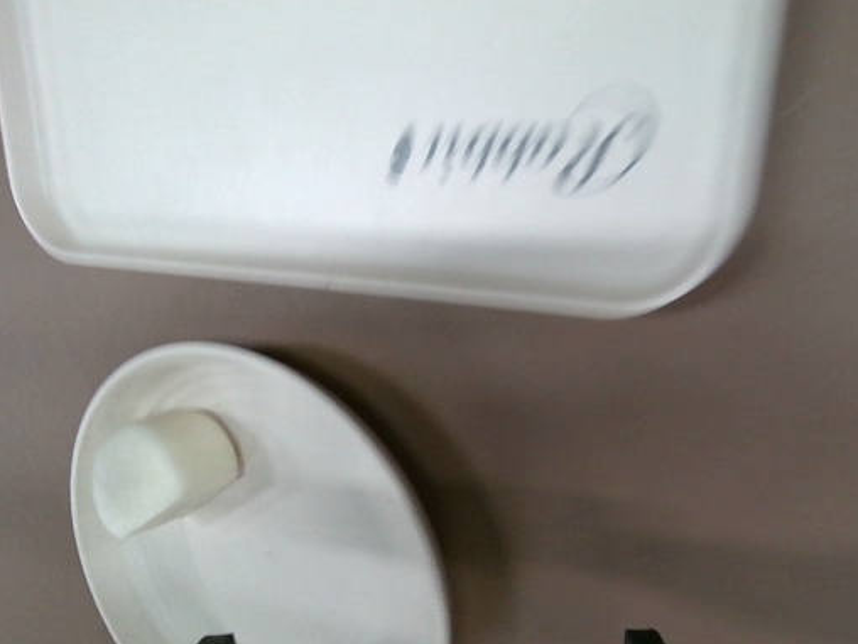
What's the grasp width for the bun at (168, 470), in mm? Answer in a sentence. For the bun at (168, 470), the width is 41 mm.
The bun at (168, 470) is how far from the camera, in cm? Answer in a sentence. In this image, the depth of the bun at (168, 470) is roughly 25.1 cm.
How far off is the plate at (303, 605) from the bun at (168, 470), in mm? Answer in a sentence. From the bun at (168, 470) to the plate at (303, 605) it is 82 mm.
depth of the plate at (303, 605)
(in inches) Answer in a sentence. The camera is separated from the plate at (303, 605) by 11.1 in.
